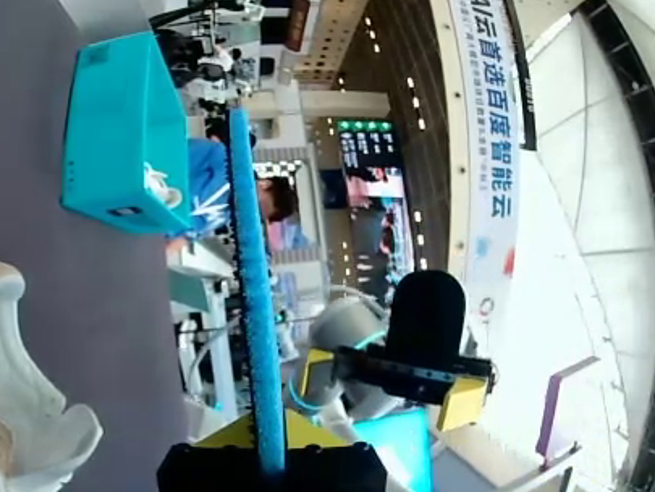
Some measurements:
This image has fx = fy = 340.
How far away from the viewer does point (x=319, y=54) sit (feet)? 24.4 feet.
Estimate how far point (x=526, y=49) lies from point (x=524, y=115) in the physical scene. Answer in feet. 4.7 feet.
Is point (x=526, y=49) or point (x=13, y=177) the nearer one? Point (x=13, y=177).
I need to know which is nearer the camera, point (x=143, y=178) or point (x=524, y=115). Point (x=143, y=178).
